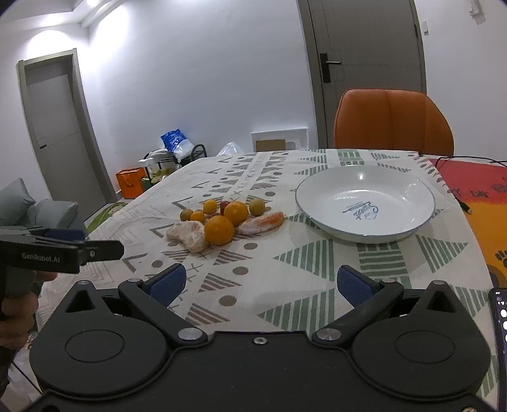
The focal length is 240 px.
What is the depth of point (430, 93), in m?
1.215
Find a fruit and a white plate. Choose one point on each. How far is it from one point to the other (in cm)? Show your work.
Fruit: pixel (219, 229), depth ≈ 31.3 cm
White plate: pixel (358, 203), depth ≈ 34.8 cm
Gap across the image ≈ 21.1 cm
Depth gap = 34.8 − 31.3 = 3.5 cm
Straight-line distance = √(gap across the image² + depth gap²) = √(21.1² + 3.5²) = 21.4 cm
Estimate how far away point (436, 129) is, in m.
0.642
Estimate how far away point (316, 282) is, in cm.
23.9
